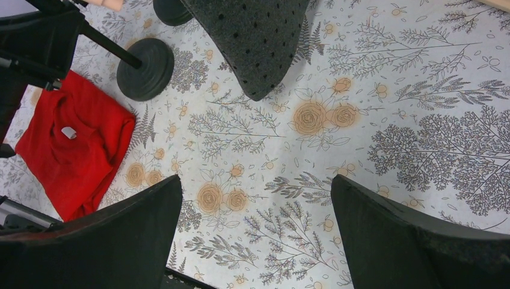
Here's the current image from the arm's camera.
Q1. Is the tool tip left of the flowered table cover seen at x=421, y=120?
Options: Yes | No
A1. Yes

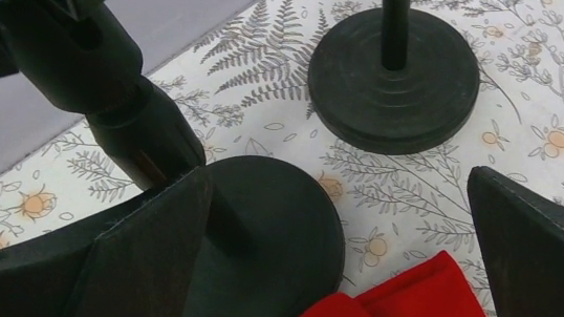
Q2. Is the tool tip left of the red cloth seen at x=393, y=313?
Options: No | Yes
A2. Yes

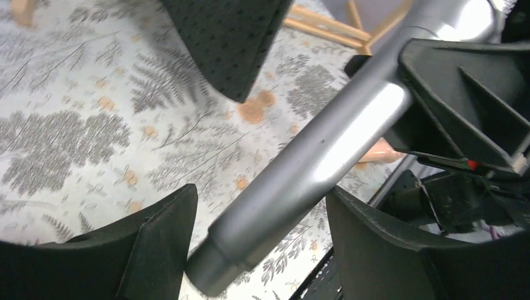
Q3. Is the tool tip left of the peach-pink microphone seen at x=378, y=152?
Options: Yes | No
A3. Yes

